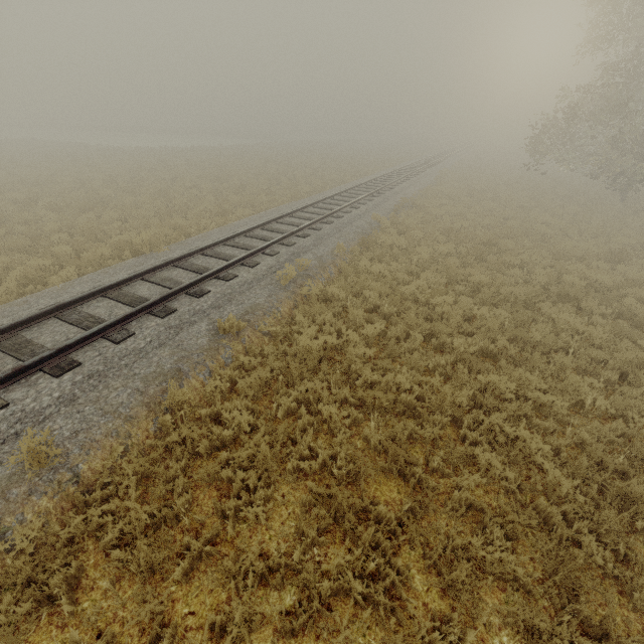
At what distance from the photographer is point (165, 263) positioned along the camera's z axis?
9.07 meters

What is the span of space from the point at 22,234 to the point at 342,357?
13968mm

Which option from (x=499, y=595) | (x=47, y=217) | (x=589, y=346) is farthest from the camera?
(x=47, y=217)

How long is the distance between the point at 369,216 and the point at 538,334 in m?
10.0

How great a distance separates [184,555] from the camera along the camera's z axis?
393 cm

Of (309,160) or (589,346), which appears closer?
(589,346)

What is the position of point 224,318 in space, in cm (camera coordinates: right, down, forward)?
(-225, -8, 745)

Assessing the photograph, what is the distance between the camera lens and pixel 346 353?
6.66 m

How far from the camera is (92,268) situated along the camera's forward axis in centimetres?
986

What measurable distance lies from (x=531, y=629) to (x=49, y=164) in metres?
35.0

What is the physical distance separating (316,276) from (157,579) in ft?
25.4

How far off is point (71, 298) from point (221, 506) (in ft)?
19.6

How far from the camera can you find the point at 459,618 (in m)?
3.56

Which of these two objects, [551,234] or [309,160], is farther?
[309,160]

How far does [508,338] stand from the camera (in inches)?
297

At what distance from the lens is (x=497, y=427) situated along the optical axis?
5.20 meters

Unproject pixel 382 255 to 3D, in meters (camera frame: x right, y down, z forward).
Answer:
(2.22, -2.44, 11.76)

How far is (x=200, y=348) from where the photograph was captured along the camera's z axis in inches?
257

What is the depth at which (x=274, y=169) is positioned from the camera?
2622cm

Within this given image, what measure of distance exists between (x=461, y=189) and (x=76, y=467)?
2605cm

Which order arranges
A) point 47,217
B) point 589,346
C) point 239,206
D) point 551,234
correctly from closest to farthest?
point 589,346 < point 47,217 < point 551,234 < point 239,206

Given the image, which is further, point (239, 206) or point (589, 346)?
point (239, 206)
